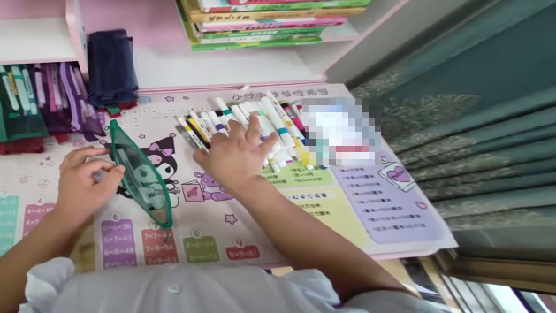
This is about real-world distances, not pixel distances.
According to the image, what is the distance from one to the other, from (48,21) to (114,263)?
56.4 centimetres

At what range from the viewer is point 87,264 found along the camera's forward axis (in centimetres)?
33.1

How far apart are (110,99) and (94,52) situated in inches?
6.53

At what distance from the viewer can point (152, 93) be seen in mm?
500

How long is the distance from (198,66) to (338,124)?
31.1cm

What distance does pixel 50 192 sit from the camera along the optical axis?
1.100 feet

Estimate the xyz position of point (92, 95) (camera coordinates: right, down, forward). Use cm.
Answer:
(-28.0, -13.3, 37.8)

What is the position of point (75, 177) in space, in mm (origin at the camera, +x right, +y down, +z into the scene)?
(-231, 42, 283)

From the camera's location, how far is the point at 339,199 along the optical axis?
0.569 m

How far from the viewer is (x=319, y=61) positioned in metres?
0.699

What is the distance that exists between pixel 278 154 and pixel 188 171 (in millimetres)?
149

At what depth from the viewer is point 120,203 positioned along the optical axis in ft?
1.273

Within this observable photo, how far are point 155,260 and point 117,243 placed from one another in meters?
0.061

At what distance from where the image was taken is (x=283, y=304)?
25.7 centimetres

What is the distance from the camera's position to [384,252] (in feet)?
1.878

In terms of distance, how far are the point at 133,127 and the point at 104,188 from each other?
19.3 centimetres

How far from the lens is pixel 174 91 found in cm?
52.2

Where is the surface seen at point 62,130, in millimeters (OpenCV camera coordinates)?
(-327, -50, 358)
